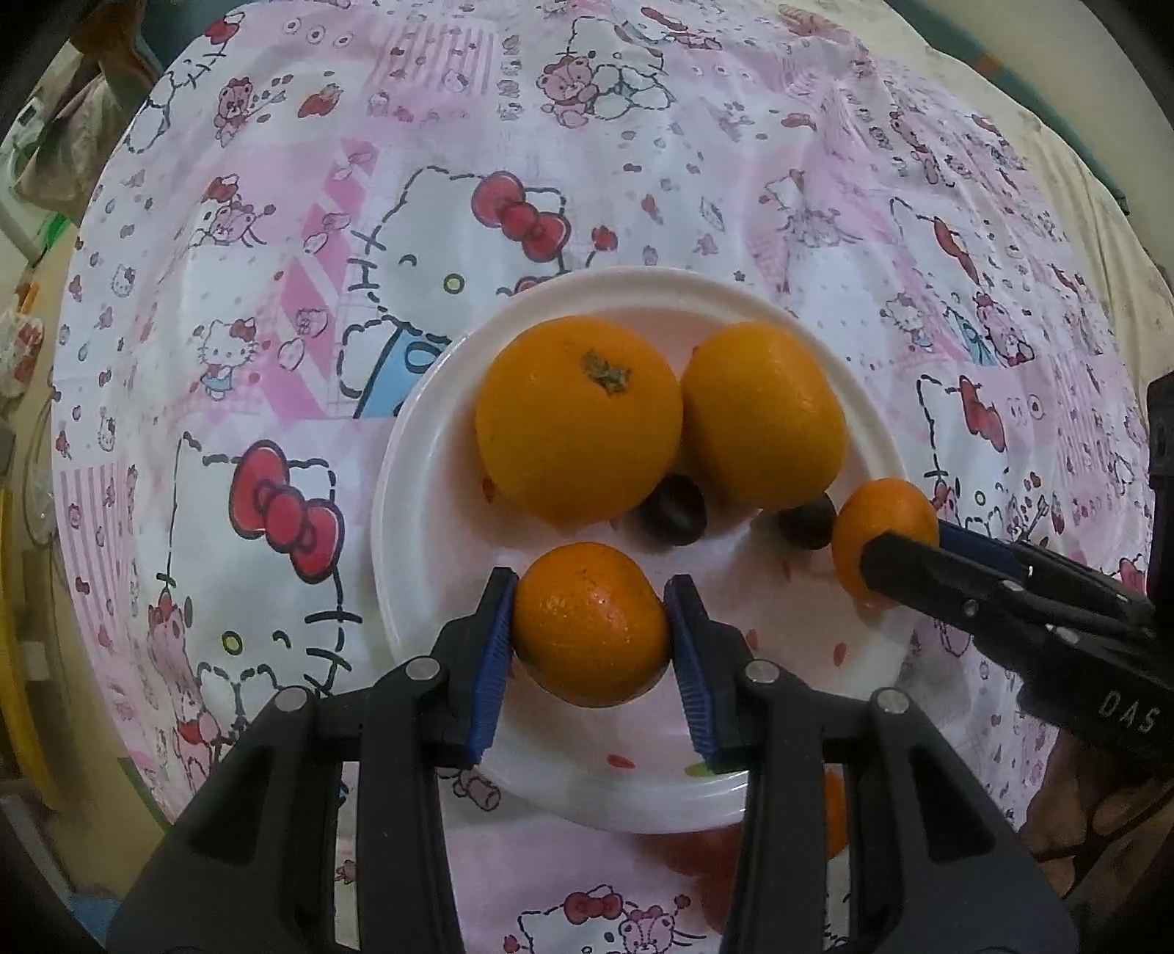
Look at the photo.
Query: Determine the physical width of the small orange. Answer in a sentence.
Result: From the image, the width of the small orange is estimated at 1.4 inches.
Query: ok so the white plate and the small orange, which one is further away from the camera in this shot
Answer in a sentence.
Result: Between the white plate and the small orange, the more distant from the lens is the white plate.
